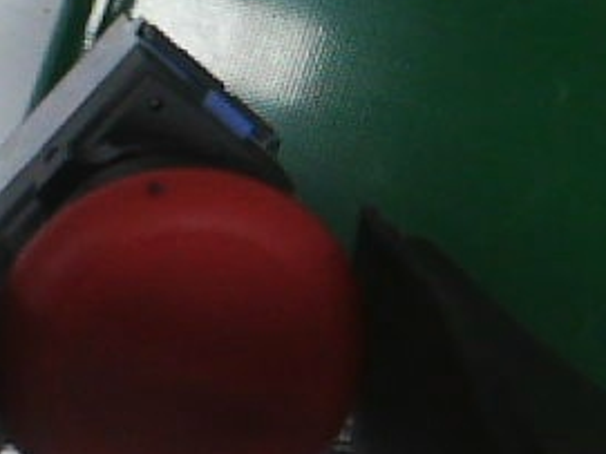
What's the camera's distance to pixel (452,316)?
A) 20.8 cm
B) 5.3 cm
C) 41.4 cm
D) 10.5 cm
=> D)
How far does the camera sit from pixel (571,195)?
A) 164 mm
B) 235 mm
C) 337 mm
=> B)
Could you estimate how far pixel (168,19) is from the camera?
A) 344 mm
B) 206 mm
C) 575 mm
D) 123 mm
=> B)
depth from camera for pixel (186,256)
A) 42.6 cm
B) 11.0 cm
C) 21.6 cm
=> B)
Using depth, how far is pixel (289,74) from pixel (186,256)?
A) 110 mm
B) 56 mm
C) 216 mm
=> A)
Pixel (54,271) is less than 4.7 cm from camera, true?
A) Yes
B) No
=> B)
